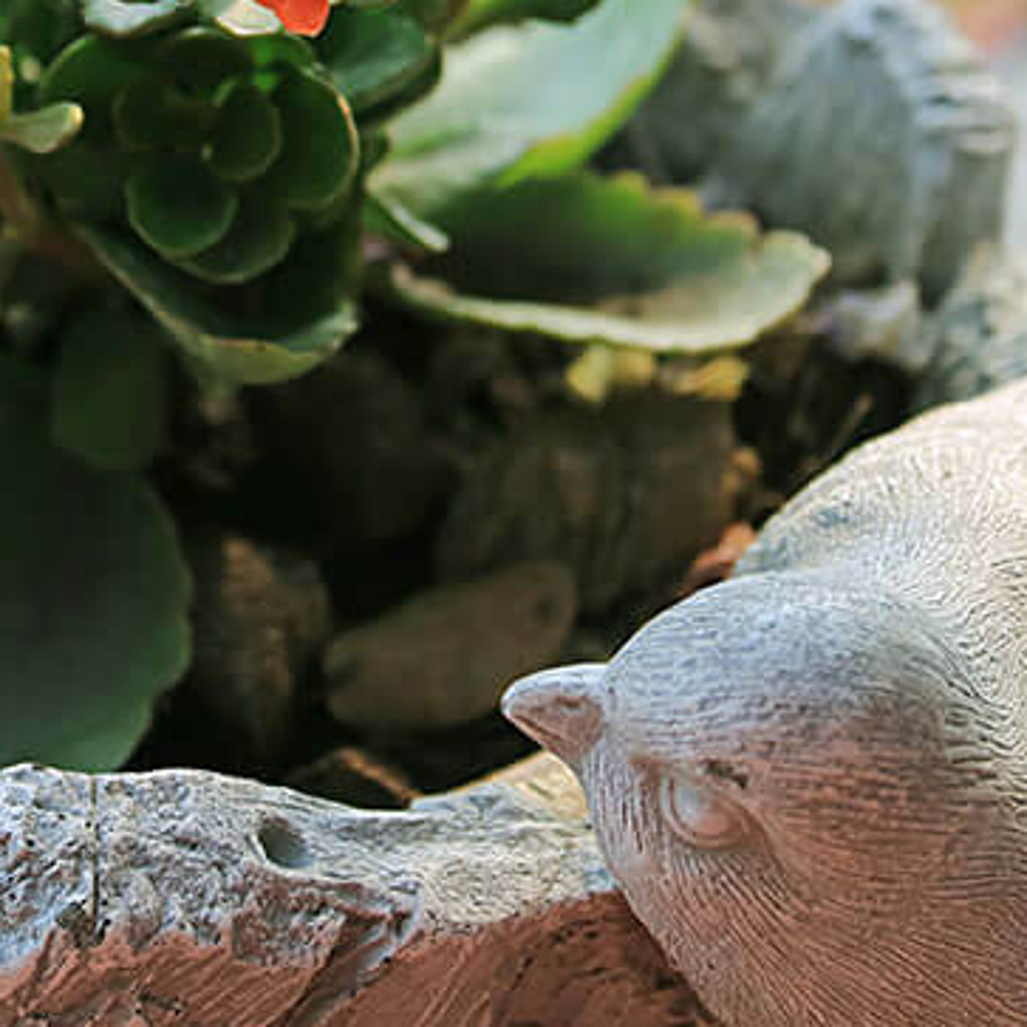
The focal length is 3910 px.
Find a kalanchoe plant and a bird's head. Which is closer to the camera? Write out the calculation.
Kalanchoe plant: pixel (83, 9), depth ≈ 31.2 cm
Bird's head: pixel (802, 816), depth ≈ 26.5 cm
Compare the depths: 26.5 < 31.2
Answer: bird's head
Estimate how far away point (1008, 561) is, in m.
0.287
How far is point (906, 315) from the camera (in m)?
0.354
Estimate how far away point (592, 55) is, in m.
0.361
